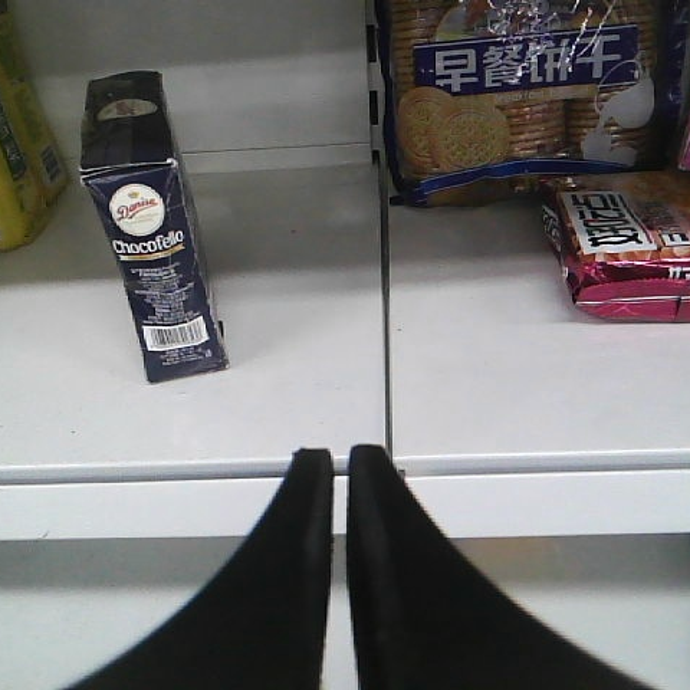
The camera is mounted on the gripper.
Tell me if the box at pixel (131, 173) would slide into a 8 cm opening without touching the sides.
Yes
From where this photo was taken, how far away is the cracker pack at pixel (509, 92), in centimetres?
45.9 cm
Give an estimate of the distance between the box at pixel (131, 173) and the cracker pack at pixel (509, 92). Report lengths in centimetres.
26.4 cm
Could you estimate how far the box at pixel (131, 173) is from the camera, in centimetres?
30.9 cm
